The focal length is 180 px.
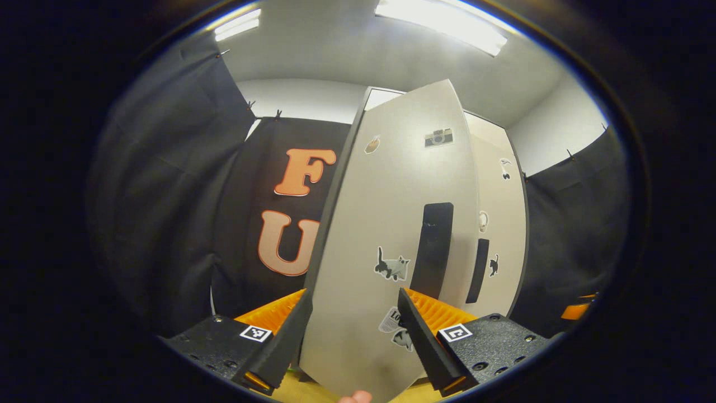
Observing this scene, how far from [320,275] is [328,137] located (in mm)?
870

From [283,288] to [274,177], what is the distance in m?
0.636

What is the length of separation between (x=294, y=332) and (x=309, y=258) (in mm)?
733

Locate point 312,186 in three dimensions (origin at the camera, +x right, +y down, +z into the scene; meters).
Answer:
(-0.215, -0.101, 0.846)

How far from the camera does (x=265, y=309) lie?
90 millimetres

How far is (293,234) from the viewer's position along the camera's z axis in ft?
2.562

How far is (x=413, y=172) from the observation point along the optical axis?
241mm

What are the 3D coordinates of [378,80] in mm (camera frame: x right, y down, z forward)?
(230, -1492, 1453)

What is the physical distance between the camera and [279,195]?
0.817 m

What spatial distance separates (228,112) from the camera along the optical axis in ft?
2.018

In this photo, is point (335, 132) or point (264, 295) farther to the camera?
point (335, 132)

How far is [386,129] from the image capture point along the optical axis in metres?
0.319

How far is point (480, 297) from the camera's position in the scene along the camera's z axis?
24.8 centimetres

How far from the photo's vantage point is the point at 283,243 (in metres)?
0.768

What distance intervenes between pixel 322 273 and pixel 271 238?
0.596 meters

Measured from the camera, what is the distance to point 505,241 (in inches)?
11.21

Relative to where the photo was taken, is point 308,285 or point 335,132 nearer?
point 308,285

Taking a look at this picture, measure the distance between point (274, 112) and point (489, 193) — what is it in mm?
1400

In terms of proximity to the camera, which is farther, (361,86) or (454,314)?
(361,86)

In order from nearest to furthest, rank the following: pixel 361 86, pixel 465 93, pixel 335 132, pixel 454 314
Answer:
1. pixel 454 314
2. pixel 335 132
3. pixel 465 93
4. pixel 361 86

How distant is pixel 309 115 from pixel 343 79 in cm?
100.4

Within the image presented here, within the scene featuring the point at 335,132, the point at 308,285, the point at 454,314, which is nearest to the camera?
the point at 454,314

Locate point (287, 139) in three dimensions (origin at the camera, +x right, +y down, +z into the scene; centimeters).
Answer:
(-40.3, -43.0, 92.9)
